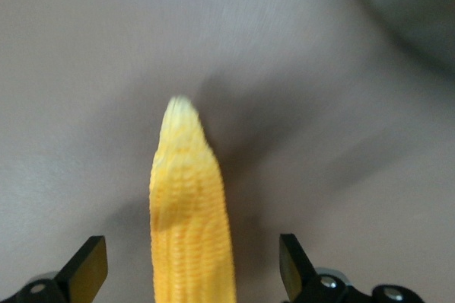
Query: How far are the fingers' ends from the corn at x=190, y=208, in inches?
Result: The fingertips are 0.7 in from the corn at x=190, y=208.
